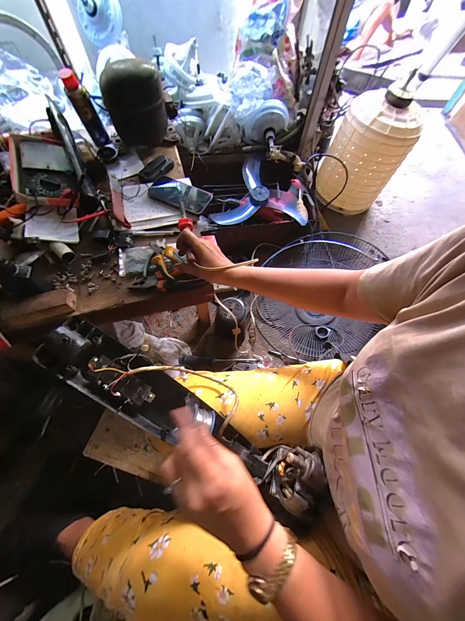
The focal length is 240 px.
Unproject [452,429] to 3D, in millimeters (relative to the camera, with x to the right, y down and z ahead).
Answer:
(157, 85, 172)

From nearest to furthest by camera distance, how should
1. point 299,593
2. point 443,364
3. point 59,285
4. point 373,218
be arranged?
1. point 443,364
2. point 299,593
3. point 59,285
4. point 373,218

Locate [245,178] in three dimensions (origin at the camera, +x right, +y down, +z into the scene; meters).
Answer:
(0.046, -0.475, 0.871)

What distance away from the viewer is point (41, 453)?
65.7 cm

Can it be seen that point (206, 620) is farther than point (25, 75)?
No

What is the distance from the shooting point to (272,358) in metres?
0.79

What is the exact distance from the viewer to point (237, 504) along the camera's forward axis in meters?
0.23

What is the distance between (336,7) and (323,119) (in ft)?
1.26

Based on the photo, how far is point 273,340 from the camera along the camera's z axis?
0.82m

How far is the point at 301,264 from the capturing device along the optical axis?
3.080 feet

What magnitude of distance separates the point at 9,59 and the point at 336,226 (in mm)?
1351

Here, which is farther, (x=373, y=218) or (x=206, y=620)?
(x=373, y=218)

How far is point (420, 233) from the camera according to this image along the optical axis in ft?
3.58

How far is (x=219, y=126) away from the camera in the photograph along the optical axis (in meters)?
0.84

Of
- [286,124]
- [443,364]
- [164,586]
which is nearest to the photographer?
[443,364]

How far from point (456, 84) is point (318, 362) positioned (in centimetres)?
232.0

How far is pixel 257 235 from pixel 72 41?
1.16 m

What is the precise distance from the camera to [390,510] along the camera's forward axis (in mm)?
195

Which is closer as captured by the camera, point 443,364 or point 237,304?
point 443,364

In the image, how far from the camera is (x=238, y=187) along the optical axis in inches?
37.32

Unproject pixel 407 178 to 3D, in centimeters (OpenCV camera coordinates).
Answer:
(86.7, -65.3, 120.0)

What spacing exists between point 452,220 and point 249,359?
1145 millimetres

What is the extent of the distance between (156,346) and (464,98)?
81.54 inches
